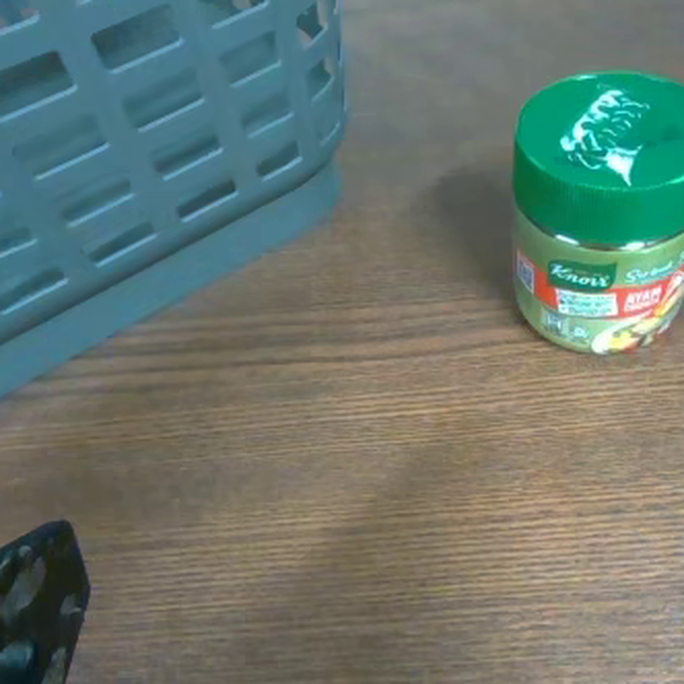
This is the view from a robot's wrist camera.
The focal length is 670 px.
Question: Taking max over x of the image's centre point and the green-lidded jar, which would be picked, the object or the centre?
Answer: the object

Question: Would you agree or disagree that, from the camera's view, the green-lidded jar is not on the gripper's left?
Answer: agree

